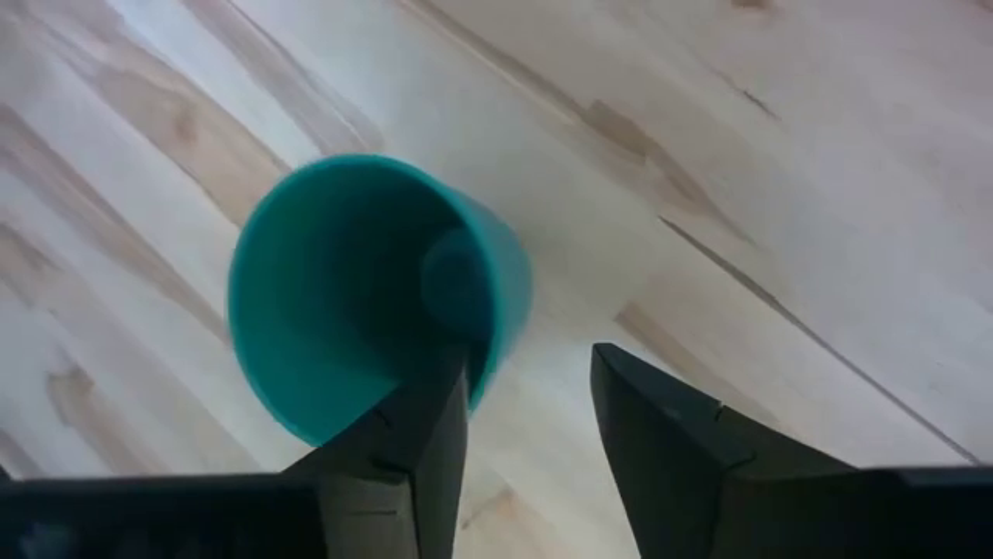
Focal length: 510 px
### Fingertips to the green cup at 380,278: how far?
approx. 0.108 meters

